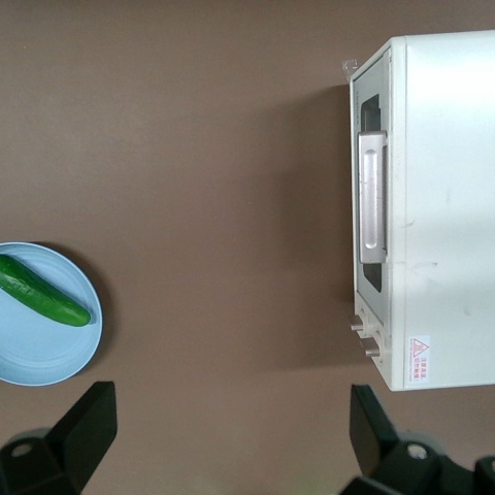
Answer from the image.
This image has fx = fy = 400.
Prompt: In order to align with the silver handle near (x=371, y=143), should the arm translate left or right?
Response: right

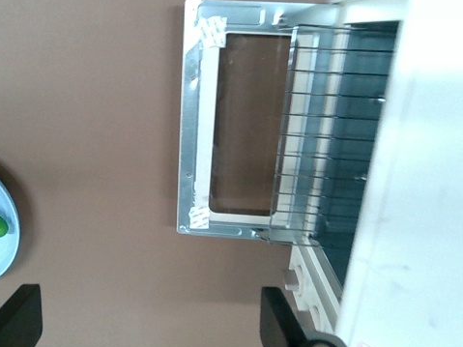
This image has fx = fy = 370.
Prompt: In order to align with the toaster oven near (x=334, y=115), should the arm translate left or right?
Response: right

